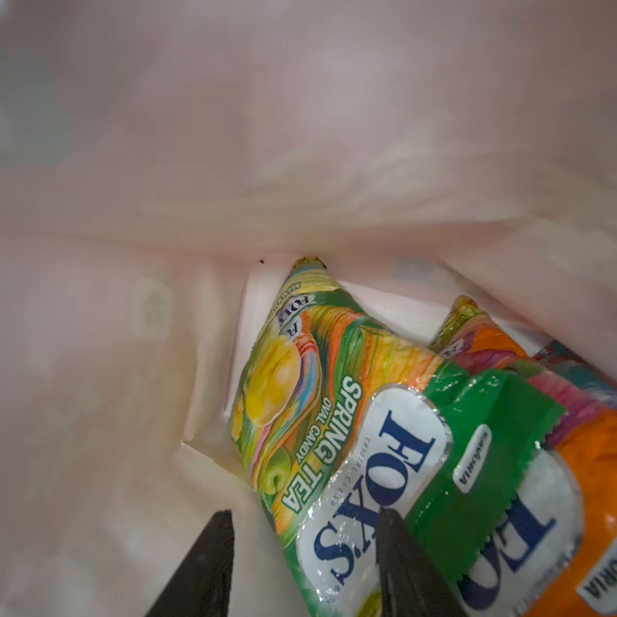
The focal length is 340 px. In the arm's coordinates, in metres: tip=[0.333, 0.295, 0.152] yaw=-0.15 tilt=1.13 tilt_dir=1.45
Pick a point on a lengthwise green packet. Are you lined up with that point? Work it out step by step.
Lengthwise green packet: at (367, 427)
Spot straight below the gripper: (310, 566)
Gap right in the picture ≈ 0.027 m
Gap up in the picture ≈ 0.044 m
Picture right, in the arm's axes = (cos(yaw), sin(yaw)) = (cos(-0.15), sin(-0.15)) = (0.989, -0.149)
Picture up, in the arm's axes = (-sin(yaw), cos(yaw)) = (0.149, 0.989)
Move = gap right × picture right + gap up × picture up = 0.027 × (0.989, -0.149) + 0.044 × (0.149, 0.989) = (0.033, 0.039) m
Goal = tip + move = (0.333, 0.295) + (0.033, 0.039) = (0.366, 0.334) m
Length of the move = √(0.033² + 0.039²) = 0.051 m
Lined up (within 0.02 m)? 0.051 ≥ 0.02, so no
